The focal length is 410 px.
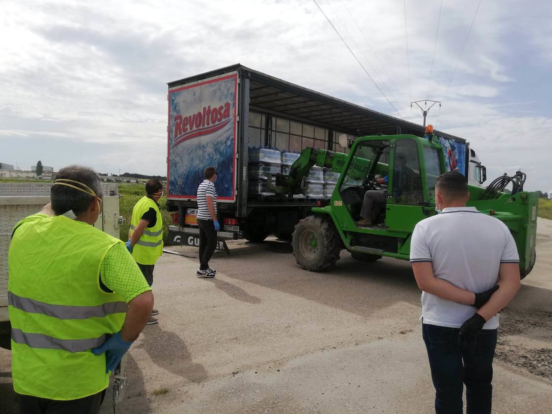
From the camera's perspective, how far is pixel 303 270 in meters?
7.83

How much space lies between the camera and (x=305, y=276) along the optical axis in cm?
731

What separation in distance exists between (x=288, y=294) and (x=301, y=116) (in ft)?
23.6

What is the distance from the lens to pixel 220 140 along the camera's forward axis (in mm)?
8570

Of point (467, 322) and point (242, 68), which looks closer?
point (467, 322)

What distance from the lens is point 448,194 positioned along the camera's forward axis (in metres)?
2.41

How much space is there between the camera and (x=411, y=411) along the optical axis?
9.80ft

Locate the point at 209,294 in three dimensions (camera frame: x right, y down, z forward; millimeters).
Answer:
(-956, 1265, 5957)

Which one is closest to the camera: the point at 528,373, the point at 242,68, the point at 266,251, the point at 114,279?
the point at 114,279

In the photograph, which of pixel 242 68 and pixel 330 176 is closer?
pixel 242 68

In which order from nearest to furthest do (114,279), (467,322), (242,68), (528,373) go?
(114,279) < (467,322) < (528,373) < (242,68)

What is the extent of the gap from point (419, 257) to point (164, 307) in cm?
389

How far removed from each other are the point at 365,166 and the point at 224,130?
2.92m

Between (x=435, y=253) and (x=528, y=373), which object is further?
(x=528, y=373)

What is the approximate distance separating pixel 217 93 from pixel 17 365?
742cm

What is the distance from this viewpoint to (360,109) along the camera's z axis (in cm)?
1108

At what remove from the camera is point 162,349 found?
408cm

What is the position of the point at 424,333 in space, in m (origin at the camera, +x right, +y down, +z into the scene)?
(0.86, 0.74, 2.41)

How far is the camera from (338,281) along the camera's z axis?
23.2 feet

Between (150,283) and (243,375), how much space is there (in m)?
2.03

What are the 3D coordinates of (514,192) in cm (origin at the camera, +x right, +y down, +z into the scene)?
(376, -22, 653)

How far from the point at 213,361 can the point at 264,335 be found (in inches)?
30.7

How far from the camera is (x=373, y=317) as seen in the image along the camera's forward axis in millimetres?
5137
